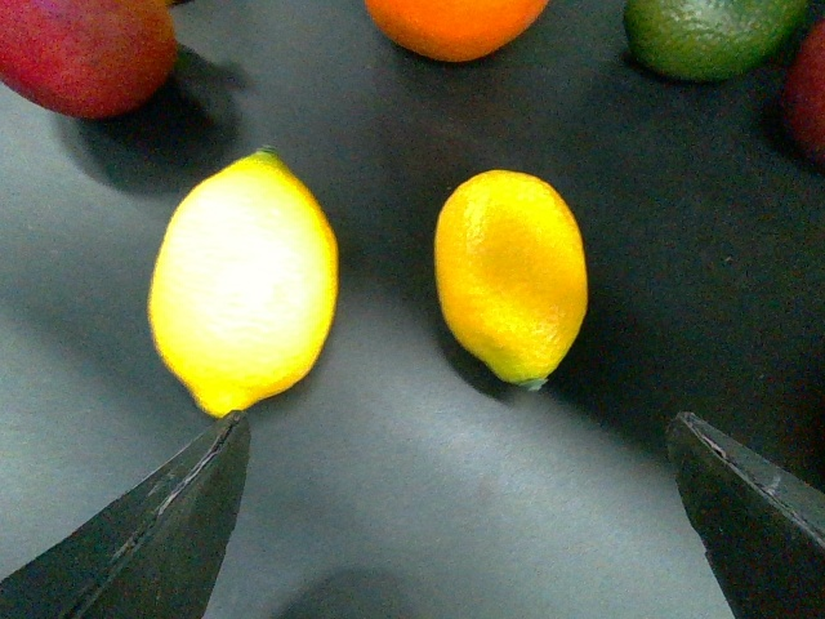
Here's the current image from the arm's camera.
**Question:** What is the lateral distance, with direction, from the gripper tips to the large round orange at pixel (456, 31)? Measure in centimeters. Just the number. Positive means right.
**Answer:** +1.1

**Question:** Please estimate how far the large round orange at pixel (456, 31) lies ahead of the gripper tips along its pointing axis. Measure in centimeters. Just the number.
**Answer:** 18.0

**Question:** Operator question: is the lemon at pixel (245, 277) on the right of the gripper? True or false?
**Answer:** False.

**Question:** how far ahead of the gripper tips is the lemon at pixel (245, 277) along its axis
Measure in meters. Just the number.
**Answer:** 0.067

